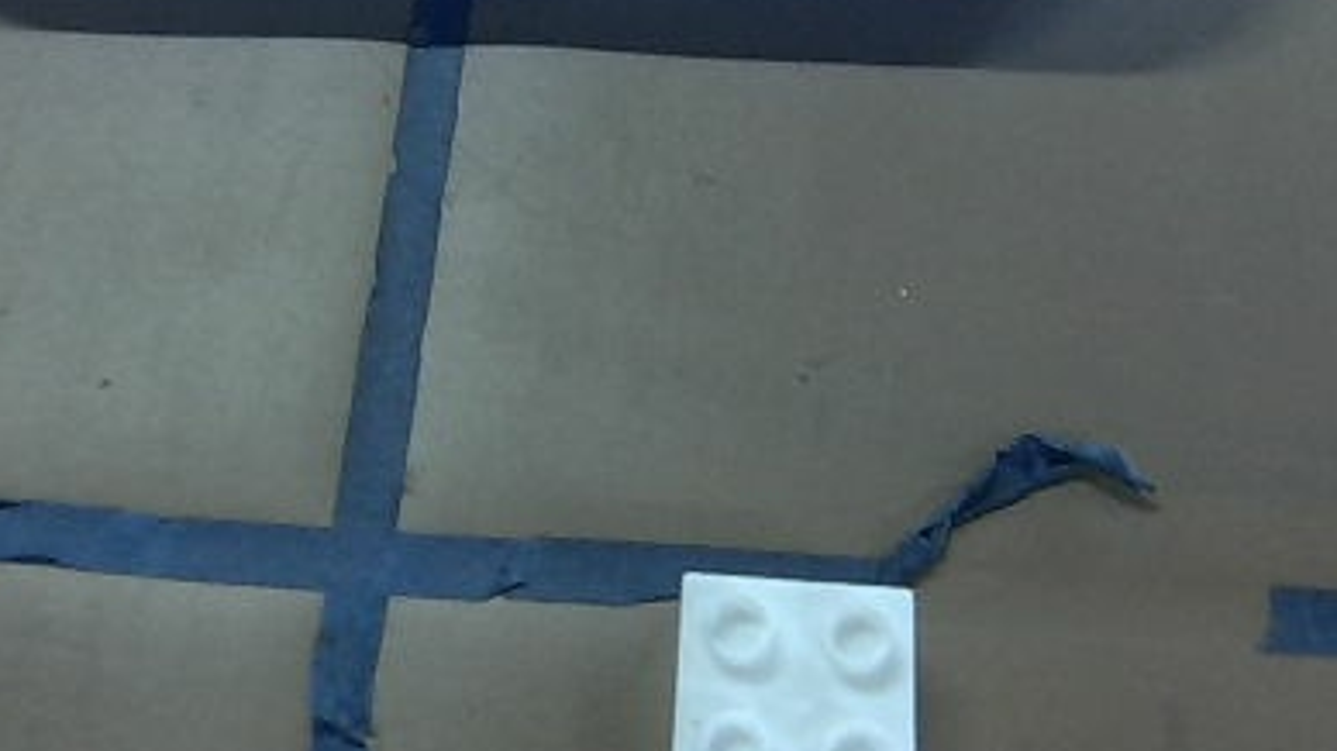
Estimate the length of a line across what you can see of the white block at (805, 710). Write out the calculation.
Real size ≈ 3.2 cm
Edges: (675, 702), (916, 718)
Apparent size = sqrt((916 - 675)^2 + (718 - 702)^2) = 242 px
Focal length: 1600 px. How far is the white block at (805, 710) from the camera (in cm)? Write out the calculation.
Depth = focal length * real size / apparent size = 1600 * 3.2 / 242 = 21.2 cm
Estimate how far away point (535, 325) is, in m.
0.26
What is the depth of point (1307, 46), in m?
0.28
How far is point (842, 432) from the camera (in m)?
0.25
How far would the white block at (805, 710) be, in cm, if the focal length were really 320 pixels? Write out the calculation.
Depth = focal length * real size / apparent size = 320 * 3.2 / 242 = 4.2 cm
